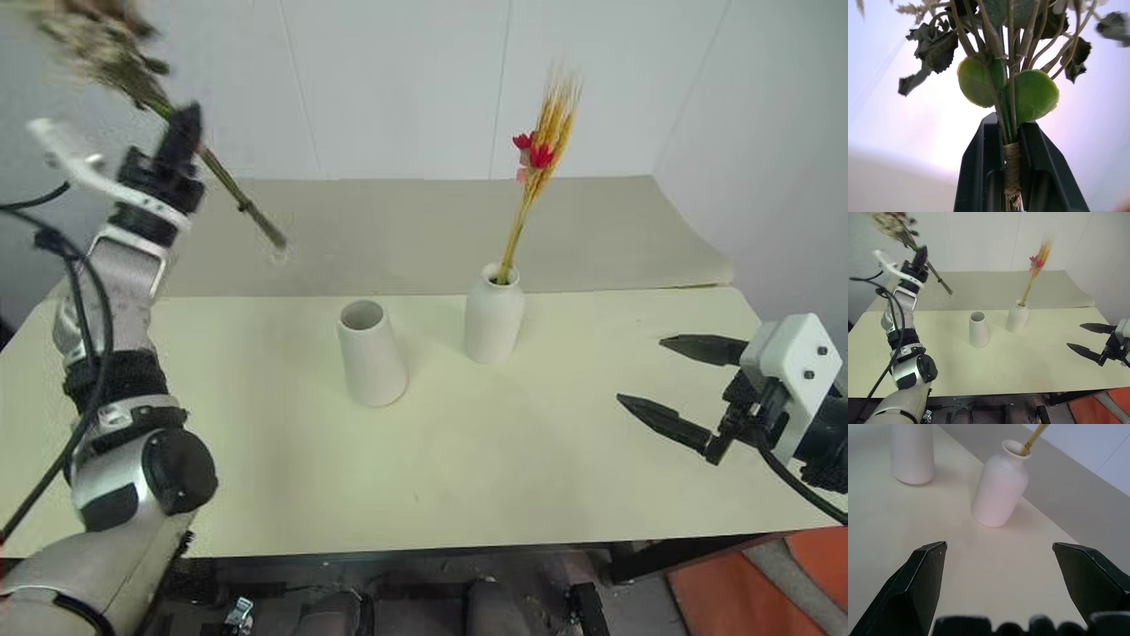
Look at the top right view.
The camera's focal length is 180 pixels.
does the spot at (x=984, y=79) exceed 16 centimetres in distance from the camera No
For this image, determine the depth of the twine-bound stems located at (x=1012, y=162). 7.4 centimetres
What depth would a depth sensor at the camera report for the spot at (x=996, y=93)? 7.4 centimetres
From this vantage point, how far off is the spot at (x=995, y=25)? 7.2 centimetres
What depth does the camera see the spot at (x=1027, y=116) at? 7.7 centimetres
